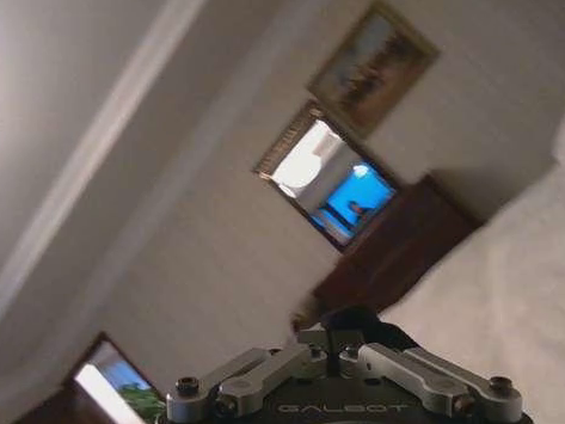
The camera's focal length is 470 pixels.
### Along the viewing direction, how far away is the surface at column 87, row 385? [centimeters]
Roughly 490.4 cm.

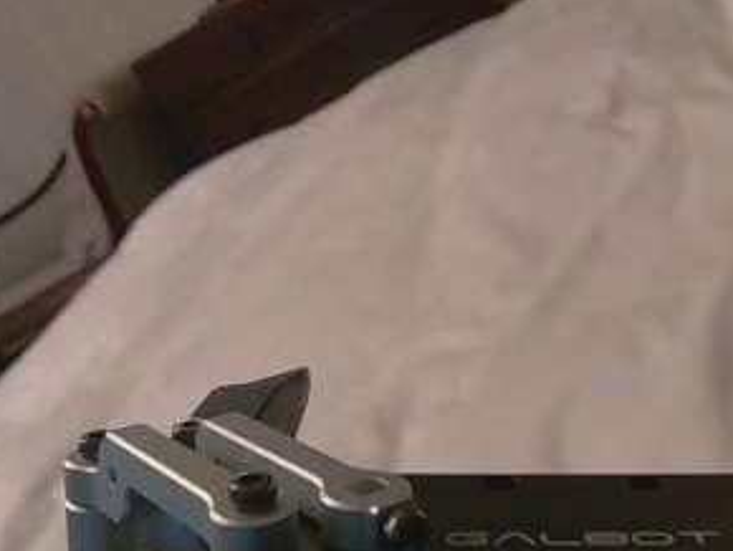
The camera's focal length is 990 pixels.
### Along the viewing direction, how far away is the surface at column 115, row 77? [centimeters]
Roughly 331.1 cm.

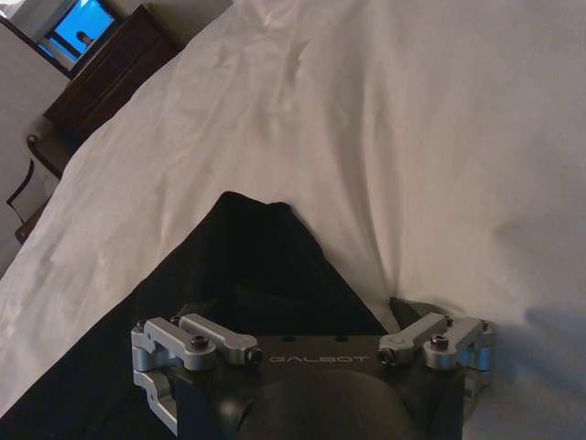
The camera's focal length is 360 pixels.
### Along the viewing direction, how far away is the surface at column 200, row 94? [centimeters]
Roughly 66.0 cm.

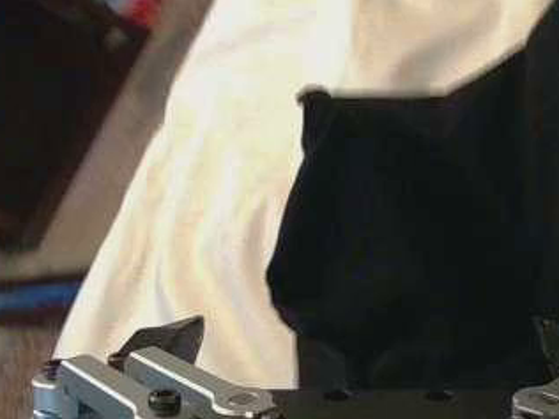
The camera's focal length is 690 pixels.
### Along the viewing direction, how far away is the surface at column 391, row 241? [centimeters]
Roughly 25.4 cm.

